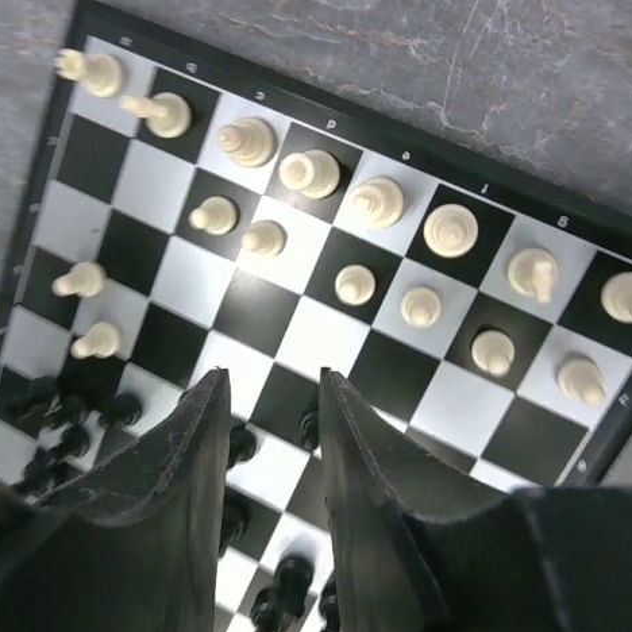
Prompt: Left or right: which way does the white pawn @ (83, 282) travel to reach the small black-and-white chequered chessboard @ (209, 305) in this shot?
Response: right

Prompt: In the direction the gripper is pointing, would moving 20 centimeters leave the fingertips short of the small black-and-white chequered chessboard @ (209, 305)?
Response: no

